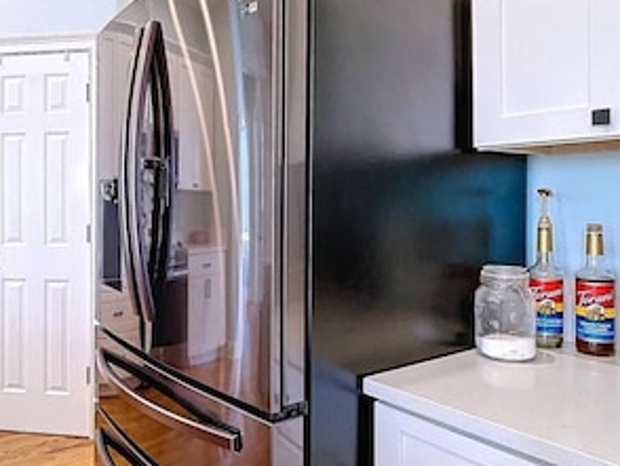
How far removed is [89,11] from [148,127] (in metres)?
2.00

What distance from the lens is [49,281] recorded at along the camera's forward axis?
121 inches

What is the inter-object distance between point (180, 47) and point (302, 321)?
2.13 feet

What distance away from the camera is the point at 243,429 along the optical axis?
43.3 inches

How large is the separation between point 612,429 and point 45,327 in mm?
2838

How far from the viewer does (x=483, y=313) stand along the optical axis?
1425mm

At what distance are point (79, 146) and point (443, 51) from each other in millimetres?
2238

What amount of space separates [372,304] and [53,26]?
102 inches

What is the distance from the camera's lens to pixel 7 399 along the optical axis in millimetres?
3135

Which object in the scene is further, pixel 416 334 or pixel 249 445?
pixel 416 334

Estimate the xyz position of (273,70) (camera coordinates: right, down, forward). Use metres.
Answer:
(-0.07, -0.29, 1.05)

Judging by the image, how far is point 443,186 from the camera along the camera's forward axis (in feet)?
4.60

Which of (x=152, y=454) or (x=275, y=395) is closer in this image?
(x=275, y=395)

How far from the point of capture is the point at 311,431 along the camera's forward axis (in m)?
1.09

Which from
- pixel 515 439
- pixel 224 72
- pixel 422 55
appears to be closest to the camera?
pixel 515 439

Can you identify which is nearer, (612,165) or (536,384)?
(536,384)

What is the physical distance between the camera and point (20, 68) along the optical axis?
3.01 m

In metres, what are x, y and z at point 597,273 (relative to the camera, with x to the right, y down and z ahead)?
(0.64, 0.08, 1.47)

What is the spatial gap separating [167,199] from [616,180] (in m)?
1.04

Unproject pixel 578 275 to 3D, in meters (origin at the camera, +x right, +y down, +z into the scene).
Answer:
(0.60, 0.09, 1.48)

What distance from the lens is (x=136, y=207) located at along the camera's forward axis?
1.36 meters

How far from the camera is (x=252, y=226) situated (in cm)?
108

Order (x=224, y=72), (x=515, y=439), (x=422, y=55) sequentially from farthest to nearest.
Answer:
(x=422, y=55) → (x=224, y=72) → (x=515, y=439)
